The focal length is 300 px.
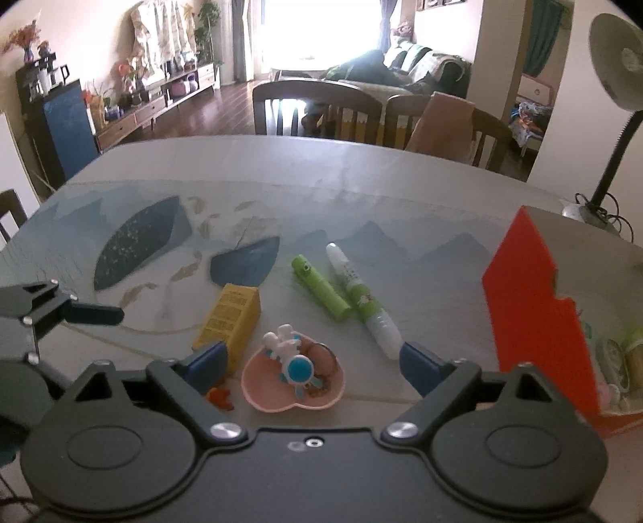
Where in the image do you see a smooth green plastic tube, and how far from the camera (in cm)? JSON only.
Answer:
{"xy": [322, 292], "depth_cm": 26.8}

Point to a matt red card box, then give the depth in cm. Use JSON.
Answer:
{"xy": [535, 306], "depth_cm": 19.0}

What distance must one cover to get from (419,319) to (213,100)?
4049 millimetres

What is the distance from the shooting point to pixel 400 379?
225 mm

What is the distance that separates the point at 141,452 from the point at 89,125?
8.624 feet

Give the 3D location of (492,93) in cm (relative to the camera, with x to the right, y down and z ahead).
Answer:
(113.8, -115.4, 140.3)

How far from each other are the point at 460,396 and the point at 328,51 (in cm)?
472.2

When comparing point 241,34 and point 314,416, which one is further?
point 241,34

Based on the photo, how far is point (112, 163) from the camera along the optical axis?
489 mm

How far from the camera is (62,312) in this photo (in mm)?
152

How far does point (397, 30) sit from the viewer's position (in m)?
3.057

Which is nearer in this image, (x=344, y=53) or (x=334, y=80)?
(x=334, y=80)

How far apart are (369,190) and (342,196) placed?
0.045 m

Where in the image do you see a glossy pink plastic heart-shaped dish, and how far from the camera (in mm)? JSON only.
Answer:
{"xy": [257, 382], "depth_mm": 207}

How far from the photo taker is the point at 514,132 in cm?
245.0

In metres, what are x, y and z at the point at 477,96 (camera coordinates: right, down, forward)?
(1.037, -1.129, 1.452)

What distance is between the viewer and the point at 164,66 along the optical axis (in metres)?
2.547

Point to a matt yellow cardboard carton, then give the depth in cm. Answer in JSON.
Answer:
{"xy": [231, 318], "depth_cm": 22.6}

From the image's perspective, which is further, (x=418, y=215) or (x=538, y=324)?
(x=418, y=215)

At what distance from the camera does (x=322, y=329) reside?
257 millimetres

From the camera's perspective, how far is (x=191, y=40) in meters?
2.776
